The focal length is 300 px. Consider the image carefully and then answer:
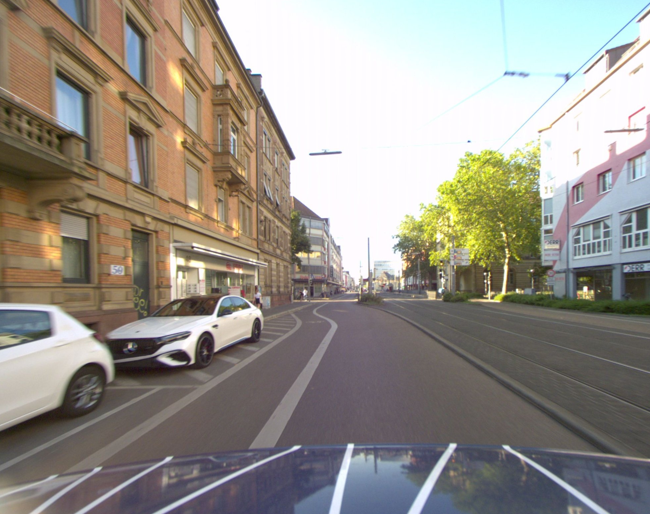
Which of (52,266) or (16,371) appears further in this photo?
(52,266)

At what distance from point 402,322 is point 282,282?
62.4 ft

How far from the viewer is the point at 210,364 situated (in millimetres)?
6479

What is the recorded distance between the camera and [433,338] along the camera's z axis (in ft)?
28.8

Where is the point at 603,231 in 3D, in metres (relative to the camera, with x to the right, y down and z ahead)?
(19.41, -1.83, 19.67)

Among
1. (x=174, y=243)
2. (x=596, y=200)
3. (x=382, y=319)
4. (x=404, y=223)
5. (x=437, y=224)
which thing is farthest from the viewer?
(x=404, y=223)

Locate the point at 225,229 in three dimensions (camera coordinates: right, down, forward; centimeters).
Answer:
(-566, -154, 1857)

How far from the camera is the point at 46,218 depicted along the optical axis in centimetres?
838

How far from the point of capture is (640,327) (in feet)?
37.3

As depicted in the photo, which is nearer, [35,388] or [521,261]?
[35,388]

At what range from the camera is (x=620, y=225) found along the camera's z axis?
18.2 meters

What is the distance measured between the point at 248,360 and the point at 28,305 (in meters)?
5.32

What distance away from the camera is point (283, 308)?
25064 mm

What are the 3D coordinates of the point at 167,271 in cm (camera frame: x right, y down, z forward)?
(-635, 67, 1296)

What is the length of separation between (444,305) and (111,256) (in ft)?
74.1

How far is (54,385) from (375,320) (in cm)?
1270

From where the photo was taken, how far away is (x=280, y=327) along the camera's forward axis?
13794 mm

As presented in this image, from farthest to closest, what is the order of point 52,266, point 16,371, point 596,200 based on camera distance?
point 596,200, point 52,266, point 16,371

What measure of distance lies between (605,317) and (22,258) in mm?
25026

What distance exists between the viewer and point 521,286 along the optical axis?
49.0 metres

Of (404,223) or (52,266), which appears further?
(404,223)

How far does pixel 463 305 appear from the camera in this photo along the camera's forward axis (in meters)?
23.1

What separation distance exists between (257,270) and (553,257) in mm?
24255
